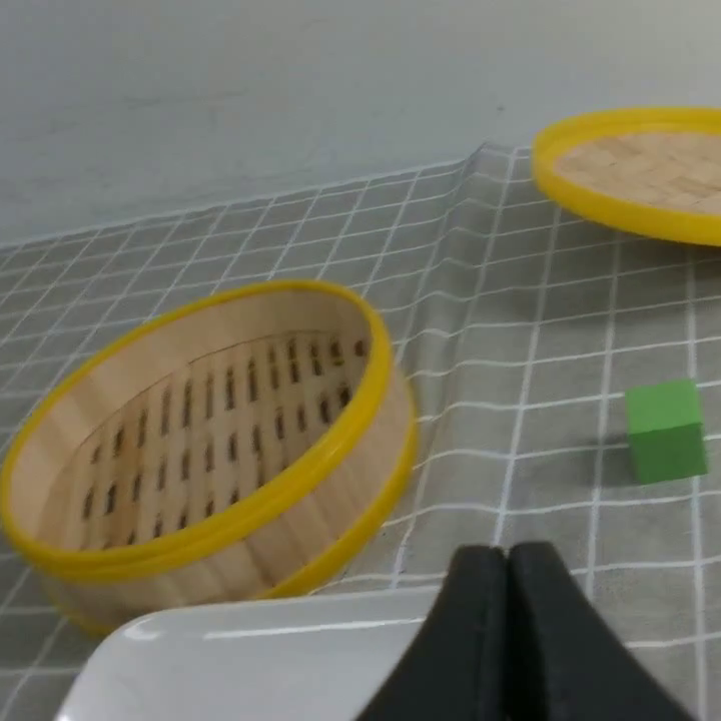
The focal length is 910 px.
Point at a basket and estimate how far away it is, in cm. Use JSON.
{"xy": [205, 472], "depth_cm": 50.6}
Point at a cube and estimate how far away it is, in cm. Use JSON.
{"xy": [664, 409], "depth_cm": 44.7}
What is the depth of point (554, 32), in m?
0.752
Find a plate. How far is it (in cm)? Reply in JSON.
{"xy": [704, 176], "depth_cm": 64.1}
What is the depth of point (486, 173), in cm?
78.4
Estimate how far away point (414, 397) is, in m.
0.572
